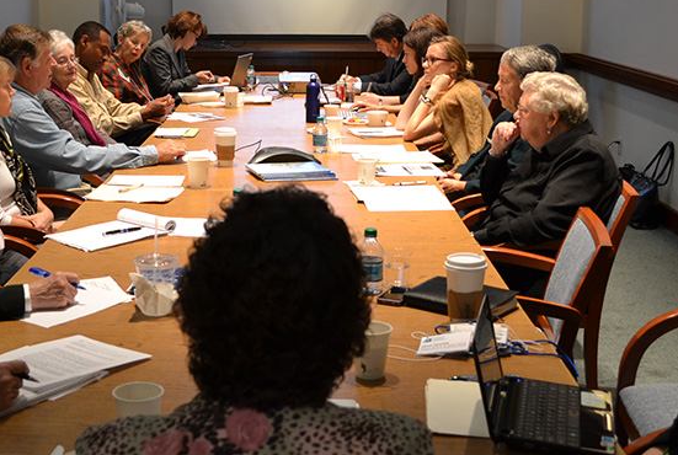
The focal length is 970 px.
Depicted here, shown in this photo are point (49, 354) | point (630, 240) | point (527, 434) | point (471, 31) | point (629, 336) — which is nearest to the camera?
point (527, 434)

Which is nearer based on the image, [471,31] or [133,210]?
[133,210]

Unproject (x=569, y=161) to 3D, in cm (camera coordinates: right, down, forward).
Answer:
(81, -23, 349)

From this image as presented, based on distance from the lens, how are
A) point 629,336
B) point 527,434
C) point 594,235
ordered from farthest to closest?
point 629,336 > point 594,235 > point 527,434

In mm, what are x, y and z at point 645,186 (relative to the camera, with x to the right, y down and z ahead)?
(1960, -265, 6361)

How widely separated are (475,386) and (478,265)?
41 cm

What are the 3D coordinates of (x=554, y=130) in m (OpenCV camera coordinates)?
(0.80, -0.36, 3.68)

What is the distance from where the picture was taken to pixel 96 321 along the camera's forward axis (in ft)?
7.34

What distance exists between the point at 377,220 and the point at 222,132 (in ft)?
3.88

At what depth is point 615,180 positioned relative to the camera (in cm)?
345

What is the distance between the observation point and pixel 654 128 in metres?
6.66

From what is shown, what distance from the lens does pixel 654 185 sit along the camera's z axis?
6.35 m

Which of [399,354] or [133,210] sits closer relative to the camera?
[399,354]

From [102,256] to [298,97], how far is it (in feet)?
14.1

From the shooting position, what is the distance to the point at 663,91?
247 inches

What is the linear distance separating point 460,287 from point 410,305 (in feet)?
0.55

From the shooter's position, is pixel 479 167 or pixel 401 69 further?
pixel 401 69

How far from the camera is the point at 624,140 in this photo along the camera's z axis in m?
7.30

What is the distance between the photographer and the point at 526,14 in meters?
8.45

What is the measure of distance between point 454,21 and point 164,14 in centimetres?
284

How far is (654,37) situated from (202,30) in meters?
3.46

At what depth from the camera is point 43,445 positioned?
1.64 metres

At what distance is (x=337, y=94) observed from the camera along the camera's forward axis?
699 cm
